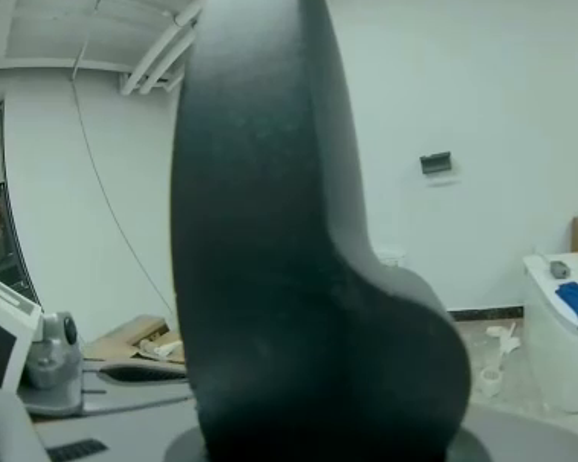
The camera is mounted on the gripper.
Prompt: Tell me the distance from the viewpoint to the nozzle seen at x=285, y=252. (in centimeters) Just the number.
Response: 5.8

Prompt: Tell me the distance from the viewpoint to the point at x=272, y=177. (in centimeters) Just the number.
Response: 6.1

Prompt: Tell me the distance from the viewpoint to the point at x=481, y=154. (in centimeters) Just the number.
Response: 97.1

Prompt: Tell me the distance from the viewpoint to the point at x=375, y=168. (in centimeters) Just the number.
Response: 132.5

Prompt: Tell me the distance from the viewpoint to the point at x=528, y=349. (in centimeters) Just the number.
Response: 67.6

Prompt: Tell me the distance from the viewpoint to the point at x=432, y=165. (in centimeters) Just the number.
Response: 112.2

